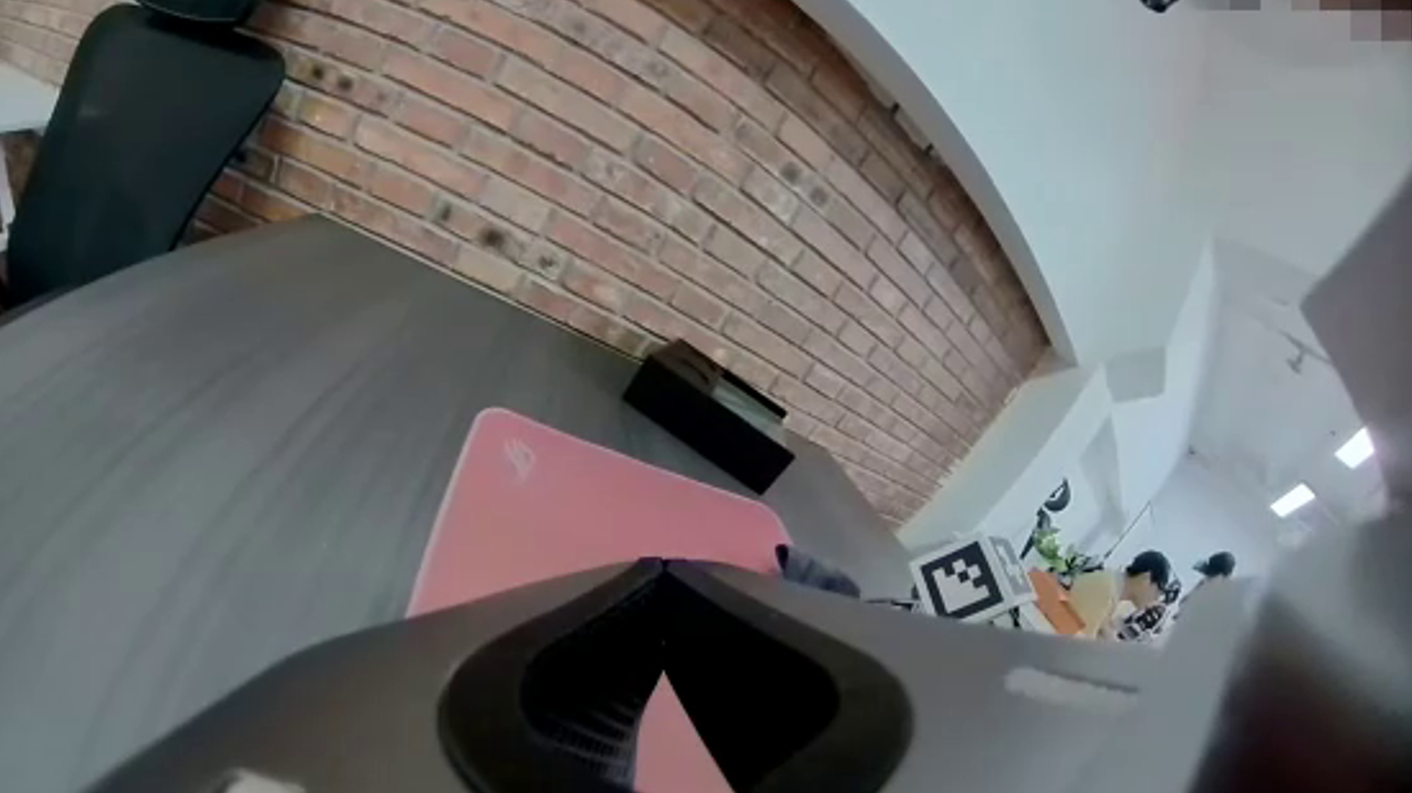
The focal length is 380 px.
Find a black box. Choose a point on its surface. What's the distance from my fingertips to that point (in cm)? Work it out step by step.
Where the fingertips would meet: pixel (684, 553), depth ≈ 11.0 cm
Black box: pixel (702, 404), depth ≈ 52.4 cm
Ahead = object depth - fingertip depth = 52.4 - 11.0 = 41.4 cm
Right of the fingertips ≈ 5.3 cm
Down from the fingertips ≈ -1.4 cm
Straight-line distance = √(ahead² + right² + down²) = √(41.4² + 5.3² + (-1.4)²) = 41.8 cm
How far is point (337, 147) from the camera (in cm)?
45.7
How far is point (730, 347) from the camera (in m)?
0.749
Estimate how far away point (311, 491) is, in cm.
19.0
